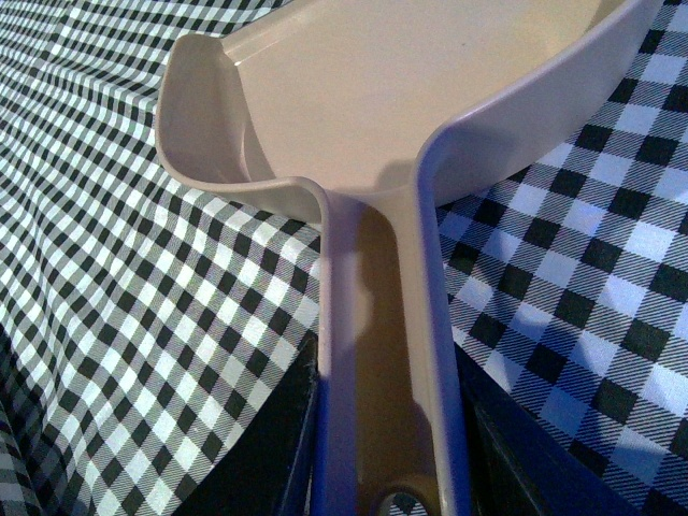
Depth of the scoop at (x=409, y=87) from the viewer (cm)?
~19.8 cm

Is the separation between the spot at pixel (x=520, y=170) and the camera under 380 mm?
yes

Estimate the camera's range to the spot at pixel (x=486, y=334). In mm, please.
~148 mm

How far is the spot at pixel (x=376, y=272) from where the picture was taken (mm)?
~109 mm

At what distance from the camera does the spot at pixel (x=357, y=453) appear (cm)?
~8.9 cm

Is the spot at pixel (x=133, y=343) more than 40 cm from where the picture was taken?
no

